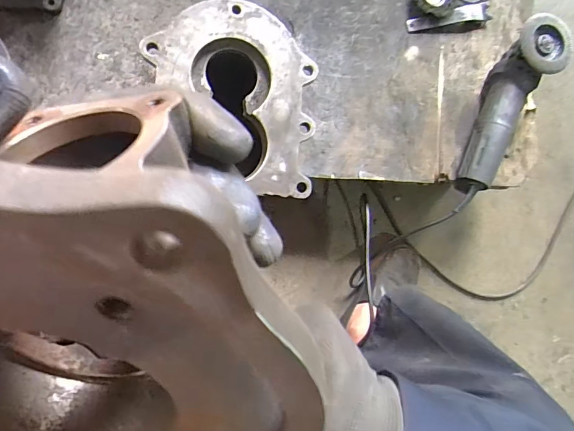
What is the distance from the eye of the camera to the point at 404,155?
0.702m

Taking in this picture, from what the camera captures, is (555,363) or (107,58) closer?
(107,58)

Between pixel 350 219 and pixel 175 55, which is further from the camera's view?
pixel 350 219

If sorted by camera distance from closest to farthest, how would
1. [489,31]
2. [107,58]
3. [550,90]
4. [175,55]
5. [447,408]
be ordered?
[447,408], [175,55], [107,58], [489,31], [550,90]

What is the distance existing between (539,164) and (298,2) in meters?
0.737

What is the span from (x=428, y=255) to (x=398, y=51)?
43.2cm

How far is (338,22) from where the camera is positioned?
691mm

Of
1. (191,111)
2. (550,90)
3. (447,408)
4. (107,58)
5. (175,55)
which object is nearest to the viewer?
(191,111)

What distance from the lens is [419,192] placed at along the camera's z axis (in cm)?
90.2

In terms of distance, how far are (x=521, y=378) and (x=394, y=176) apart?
1.205 ft

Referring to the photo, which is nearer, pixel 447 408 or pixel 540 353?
pixel 447 408

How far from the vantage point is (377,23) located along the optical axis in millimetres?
707

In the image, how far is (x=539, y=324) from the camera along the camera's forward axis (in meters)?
0.935

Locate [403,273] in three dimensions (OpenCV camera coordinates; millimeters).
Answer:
(231, 113, 813)

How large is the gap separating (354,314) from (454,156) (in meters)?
0.338

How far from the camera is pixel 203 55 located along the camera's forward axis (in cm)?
48.6

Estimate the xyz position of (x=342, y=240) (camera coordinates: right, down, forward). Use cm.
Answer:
(11.1, 4.9, 82.1)

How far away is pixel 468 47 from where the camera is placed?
2.475 ft

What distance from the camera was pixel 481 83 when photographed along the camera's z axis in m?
0.755

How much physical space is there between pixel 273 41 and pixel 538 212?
0.804m

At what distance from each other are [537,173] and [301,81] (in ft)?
2.671

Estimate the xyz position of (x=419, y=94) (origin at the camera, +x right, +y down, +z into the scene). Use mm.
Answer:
(234, -213, 718)

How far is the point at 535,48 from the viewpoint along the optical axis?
0.675 meters
